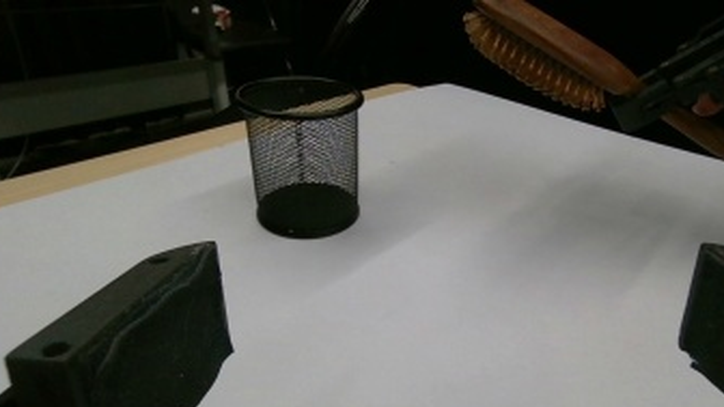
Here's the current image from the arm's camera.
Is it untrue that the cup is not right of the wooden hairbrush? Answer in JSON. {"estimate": "no"}
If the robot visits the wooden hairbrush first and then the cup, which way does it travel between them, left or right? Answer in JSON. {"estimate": "left"}
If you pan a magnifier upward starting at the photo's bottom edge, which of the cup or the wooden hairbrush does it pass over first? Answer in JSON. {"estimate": "the cup"}
